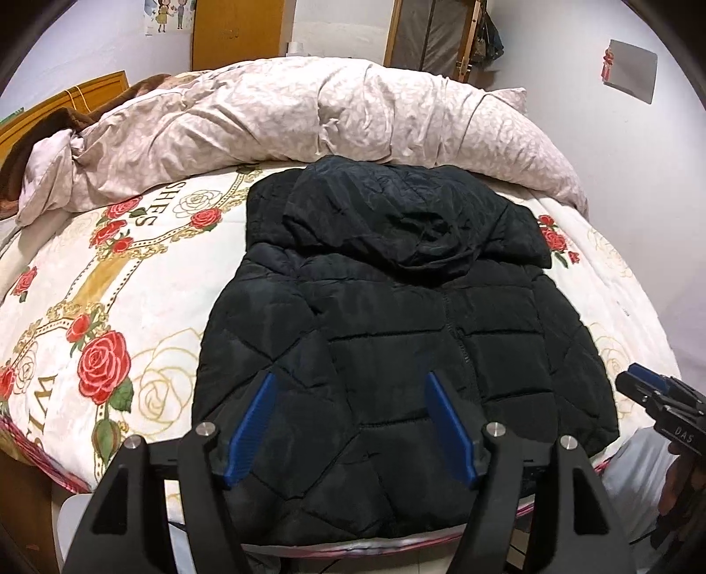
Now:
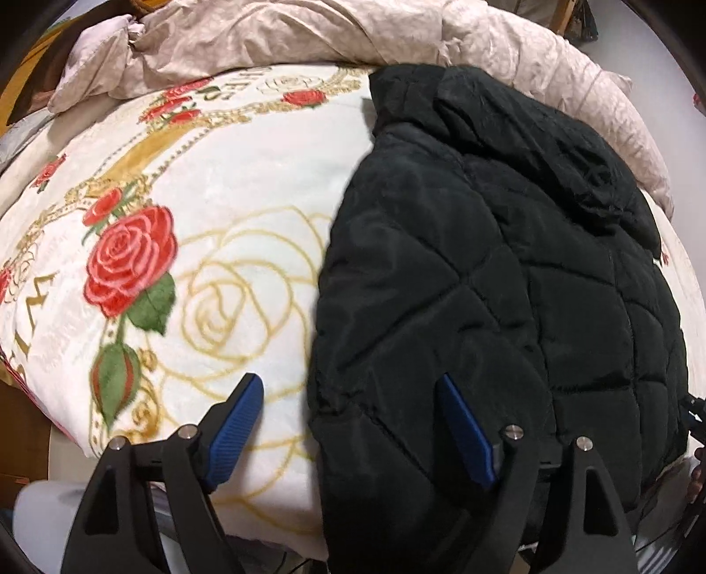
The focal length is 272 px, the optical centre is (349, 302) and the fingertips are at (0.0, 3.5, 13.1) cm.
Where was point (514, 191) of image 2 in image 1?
[339, 279]
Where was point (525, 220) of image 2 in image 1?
[338, 304]
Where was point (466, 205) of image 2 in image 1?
[285, 310]
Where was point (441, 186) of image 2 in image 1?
[266, 302]
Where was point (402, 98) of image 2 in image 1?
[260, 220]
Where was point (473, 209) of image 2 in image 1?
[290, 311]
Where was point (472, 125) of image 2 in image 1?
[311, 229]
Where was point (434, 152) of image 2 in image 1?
[274, 268]
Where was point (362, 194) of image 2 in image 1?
[217, 320]
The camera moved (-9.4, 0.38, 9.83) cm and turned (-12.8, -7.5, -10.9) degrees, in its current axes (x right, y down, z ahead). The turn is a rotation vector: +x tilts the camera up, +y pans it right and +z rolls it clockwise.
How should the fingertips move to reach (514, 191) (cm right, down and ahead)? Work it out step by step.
Same point in image 1: (339, 279)
Lens distortion: too large to triangulate
Depth by eye ≈ 16.9 cm
Right of the camera ≈ 12.8 cm
Down from the camera ≈ -8.5 cm
From the fingertips = (right, down, depth) - fingertips = (12.8, -8.5, 16.9) - (0.0, 3.5, 13.1) = (12.8, -12.0, 3.8) cm
Between the fingers? no
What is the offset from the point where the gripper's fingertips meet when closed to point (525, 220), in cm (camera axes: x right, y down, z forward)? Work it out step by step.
Same point in image 1: (338, 304)
Lens distortion: too large to triangulate
Depth by eye ≈ 15.3 cm
Right of the camera ≈ 12.1 cm
Down from the camera ≈ -5.7 cm
From the fingertips = (right, down, depth) - fingertips = (12.1, -5.7, 15.3) - (0.0, 3.5, 13.1) = (12.1, -9.2, 2.2) cm
Between the fingers? no
